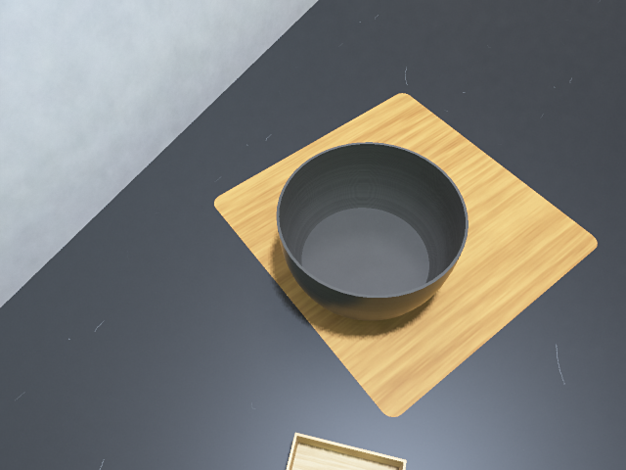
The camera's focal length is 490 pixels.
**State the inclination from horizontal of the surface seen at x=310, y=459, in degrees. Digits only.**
0

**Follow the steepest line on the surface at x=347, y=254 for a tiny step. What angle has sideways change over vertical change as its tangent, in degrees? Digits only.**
90

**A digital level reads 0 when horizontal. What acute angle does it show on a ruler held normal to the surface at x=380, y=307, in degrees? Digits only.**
3

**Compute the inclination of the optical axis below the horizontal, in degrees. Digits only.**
57

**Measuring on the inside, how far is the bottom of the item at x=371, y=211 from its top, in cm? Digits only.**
8.9

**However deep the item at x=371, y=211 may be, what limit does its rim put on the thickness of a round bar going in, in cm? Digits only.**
18.0

